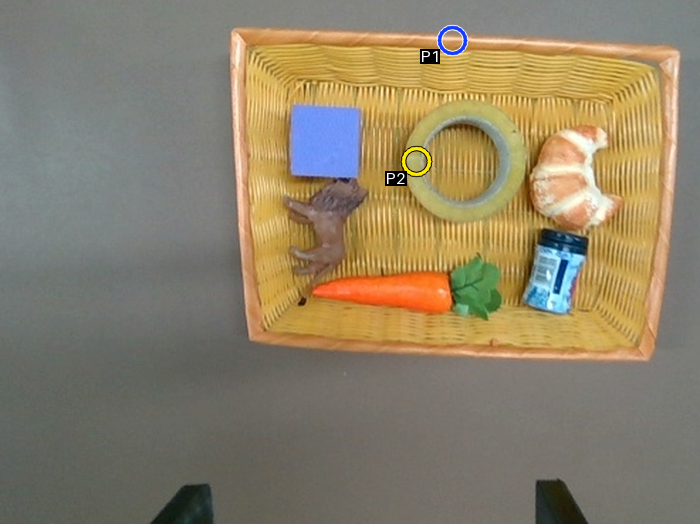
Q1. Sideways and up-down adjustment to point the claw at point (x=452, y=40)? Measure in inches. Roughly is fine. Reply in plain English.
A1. 2 in right and 9 in up should do it.

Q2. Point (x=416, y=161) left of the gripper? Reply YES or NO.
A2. NO

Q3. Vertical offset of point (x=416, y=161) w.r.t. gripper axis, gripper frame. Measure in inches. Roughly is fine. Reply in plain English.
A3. Jog 5 in up.

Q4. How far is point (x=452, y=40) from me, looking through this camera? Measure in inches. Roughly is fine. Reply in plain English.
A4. I'd say 18 in.

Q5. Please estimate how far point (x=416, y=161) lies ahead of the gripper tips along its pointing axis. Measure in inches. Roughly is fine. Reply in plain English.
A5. Looks like 14 in.

